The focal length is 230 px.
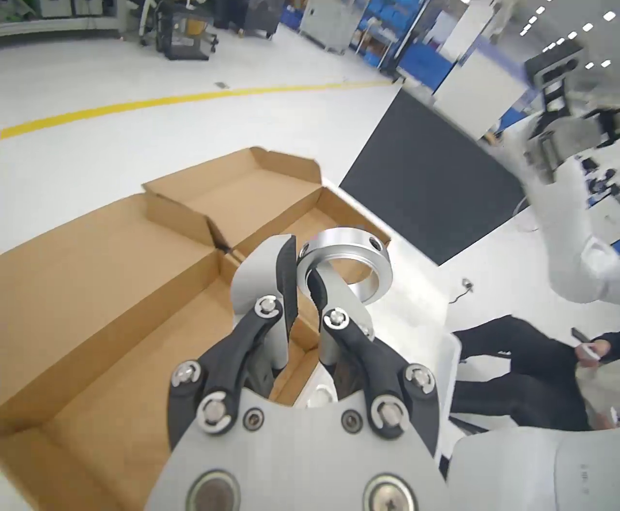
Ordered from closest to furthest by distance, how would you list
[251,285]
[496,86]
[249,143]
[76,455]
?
[251,285] → [76,455] → [496,86] → [249,143]

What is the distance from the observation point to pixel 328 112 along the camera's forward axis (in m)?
3.031

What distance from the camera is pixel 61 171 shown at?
1.144m

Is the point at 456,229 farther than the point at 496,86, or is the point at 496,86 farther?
the point at 456,229

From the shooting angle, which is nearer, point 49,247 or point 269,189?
point 49,247

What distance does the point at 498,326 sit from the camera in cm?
109.8

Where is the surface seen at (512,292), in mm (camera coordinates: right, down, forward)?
(2144, 345, 2249)

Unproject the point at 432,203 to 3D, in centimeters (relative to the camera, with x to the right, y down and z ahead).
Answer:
(64.4, -27.1, 113.0)

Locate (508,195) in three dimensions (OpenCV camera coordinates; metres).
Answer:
(0.876, -0.269, 0.935)

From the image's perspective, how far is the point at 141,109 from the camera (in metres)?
1.635

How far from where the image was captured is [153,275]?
0.322m

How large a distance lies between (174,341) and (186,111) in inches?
84.76

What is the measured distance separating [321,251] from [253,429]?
7.8 cm

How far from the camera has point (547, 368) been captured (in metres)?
0.891

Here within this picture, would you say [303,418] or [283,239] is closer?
[303,418]

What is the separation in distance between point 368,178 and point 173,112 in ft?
5.365

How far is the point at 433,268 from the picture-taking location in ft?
2.197

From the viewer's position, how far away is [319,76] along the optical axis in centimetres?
370.9

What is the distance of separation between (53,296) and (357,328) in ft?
1.365

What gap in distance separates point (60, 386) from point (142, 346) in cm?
9.4

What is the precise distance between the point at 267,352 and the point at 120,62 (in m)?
2.941

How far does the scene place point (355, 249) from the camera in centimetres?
11.1

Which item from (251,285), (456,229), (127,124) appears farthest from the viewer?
(127,124)
